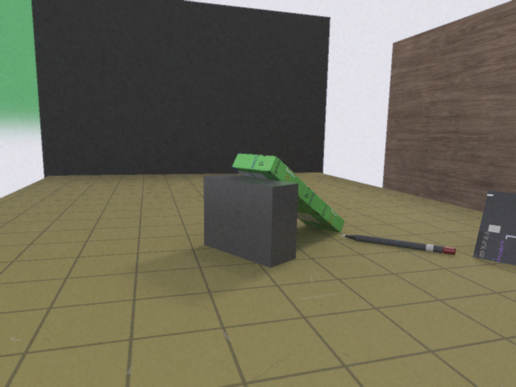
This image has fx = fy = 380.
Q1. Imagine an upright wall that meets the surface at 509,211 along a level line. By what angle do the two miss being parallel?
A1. approximately 40°

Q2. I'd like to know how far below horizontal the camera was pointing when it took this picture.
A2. approximately 9°

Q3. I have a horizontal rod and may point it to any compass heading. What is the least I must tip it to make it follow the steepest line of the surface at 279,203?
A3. approximately 90°

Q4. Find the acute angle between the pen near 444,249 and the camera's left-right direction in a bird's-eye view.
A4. approximately 27°

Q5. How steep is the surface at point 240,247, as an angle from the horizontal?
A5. approximately 90°

